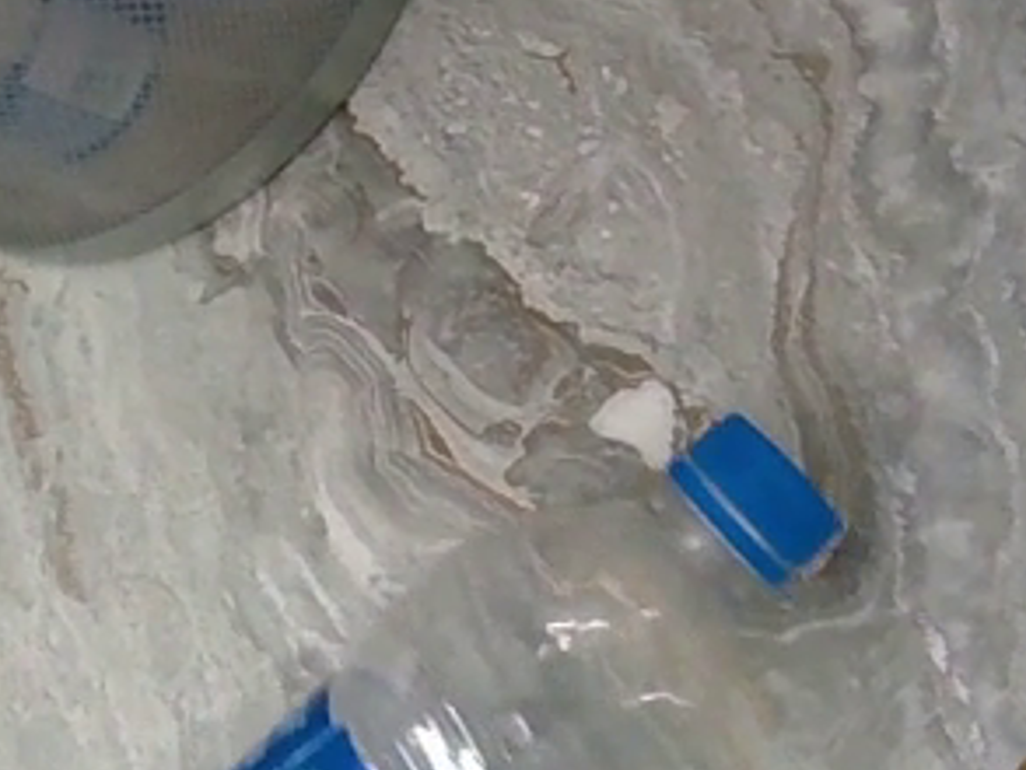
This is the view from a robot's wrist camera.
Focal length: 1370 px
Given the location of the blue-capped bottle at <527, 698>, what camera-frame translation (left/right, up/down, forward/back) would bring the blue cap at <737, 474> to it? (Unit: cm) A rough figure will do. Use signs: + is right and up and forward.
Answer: -3, -5, +3
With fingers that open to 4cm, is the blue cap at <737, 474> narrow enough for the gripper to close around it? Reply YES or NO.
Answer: YES
